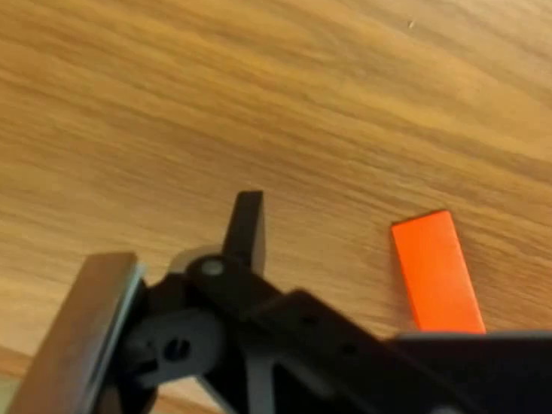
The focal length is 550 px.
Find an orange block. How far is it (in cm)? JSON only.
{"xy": [438, 276], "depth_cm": 28.2}
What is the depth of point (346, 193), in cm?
27.0
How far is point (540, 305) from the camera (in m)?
0.30
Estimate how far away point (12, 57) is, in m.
0.23
